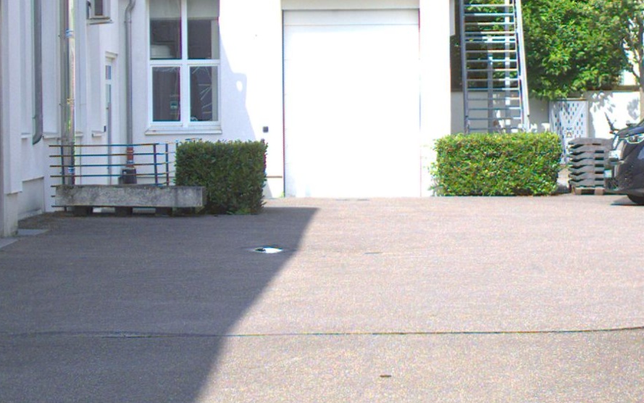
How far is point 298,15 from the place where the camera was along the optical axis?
4406 centimetres

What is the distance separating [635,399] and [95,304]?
6.17m

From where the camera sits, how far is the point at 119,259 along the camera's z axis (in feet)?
74.5

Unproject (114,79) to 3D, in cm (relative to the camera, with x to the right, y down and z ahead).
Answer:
(-341, -200, 4083)

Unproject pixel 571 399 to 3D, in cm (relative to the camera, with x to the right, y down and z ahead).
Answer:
(124, 98, 1241)

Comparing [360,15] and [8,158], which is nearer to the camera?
[8,158]

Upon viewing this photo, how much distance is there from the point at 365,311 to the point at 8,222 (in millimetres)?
11044

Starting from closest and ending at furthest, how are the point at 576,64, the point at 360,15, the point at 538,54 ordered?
1. the point at 360,15
2. the point at 538,54
3. the point at 576,64

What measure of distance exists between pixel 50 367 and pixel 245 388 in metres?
1.56

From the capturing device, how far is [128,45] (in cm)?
4173

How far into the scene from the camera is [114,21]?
134ft

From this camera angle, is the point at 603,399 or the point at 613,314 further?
the point at 613,314

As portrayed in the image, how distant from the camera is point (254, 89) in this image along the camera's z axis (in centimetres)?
4408

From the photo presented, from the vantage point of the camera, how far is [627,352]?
1422cm

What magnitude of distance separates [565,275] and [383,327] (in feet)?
20.7

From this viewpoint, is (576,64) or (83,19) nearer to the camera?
(83,19)

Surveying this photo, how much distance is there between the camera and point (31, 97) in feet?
89.9

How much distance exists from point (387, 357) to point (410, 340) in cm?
78

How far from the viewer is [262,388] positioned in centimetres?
1293

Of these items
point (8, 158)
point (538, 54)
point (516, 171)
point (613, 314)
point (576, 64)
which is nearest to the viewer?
point (613, 314)

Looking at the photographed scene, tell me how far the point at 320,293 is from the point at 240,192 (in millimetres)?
15259

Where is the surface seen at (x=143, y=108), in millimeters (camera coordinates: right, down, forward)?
(-3163, -1643, 44026)

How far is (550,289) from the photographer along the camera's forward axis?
63.1ft
